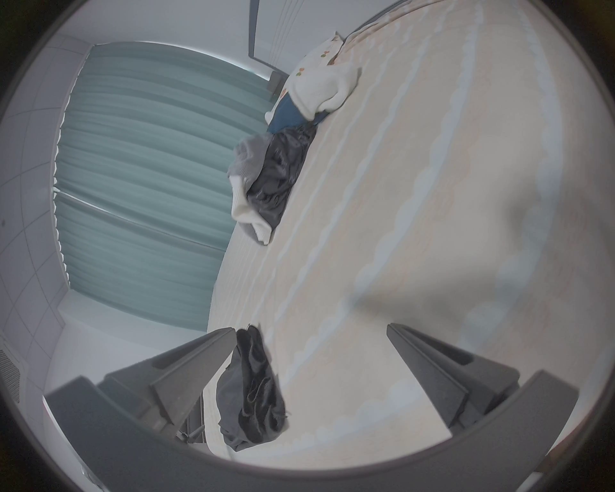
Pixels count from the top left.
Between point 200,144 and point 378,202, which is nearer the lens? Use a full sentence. Comparing how far point 378,202 and point 200,144 are from the camera, the nearer is point 378,202.
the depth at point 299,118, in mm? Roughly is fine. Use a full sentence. From the look of it, point 299,118 is 300 mm from the camera.
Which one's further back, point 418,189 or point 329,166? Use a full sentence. Between point 418,189 and point 329,166, the object deeper in the scene is point 329,166.
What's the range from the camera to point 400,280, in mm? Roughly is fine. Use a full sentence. The estimated depth of point 400,280 from the camera is 98 mm.
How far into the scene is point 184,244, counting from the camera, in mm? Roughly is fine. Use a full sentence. Point 184,244 is at a depth of 1528 mm.
